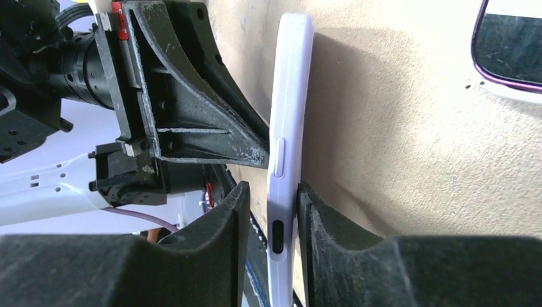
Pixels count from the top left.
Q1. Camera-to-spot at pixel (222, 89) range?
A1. Looking through the camera, the spot at pixel (222, 89) is about 7.6 in away.

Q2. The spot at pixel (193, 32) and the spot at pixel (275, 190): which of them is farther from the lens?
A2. Ranking the spot at pixel (193, 32) and the spot at pixel (275, 190) by depth, the farther comes out as the spot at pixel (193, 32).

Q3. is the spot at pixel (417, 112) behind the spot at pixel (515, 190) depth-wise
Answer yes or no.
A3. Yes.

